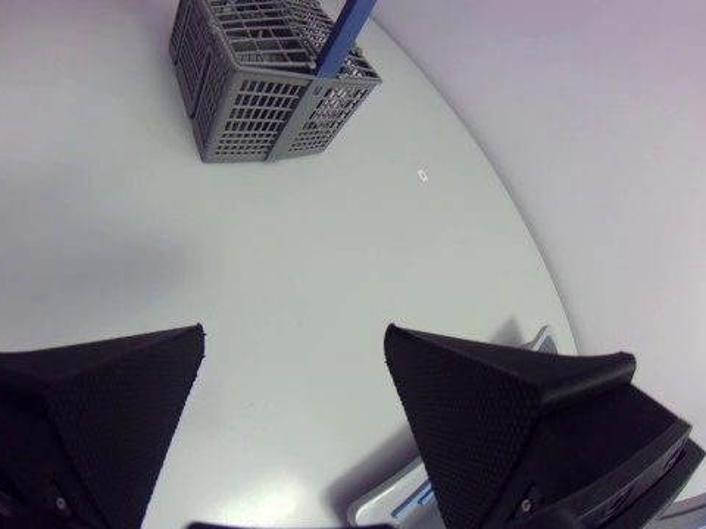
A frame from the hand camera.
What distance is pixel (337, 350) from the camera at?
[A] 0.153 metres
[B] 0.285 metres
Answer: B
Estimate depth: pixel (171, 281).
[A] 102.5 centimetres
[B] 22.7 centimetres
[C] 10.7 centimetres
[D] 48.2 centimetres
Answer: B
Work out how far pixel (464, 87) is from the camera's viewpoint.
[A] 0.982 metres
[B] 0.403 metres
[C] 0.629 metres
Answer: C
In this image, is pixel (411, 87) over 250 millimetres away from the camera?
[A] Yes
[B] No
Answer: A
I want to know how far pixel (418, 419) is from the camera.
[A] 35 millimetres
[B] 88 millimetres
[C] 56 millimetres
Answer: B
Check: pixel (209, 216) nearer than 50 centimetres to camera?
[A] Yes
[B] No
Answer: A
